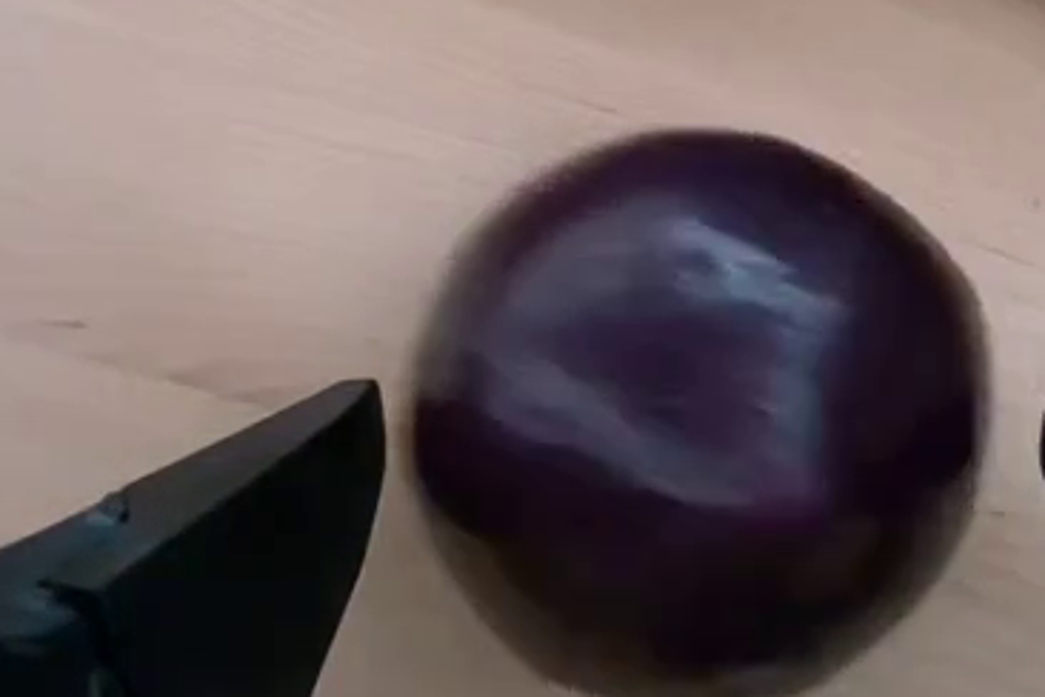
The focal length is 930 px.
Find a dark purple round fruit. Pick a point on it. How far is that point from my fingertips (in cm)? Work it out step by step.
Where the fingertips would meet: pixel (726, 430), depth ≈ 10.9 cm
Dark purple round fruit: pixel (698, 401), depth ≈ 8.9 cm
Forward = object depth - fingertip depth = 8.9 - 10.9 = -2.0 cm
Right of the fingertips ≈ -0.5 cm
Down from the fingertips ≈ -0.6 cm
Distance = √(forward² + right² + down²) = √((-2.0)² + (-0.5)² + (-0.6)²) = 2.1 cm
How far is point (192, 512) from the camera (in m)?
0.069
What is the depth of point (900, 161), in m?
0.141
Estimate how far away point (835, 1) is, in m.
0.142
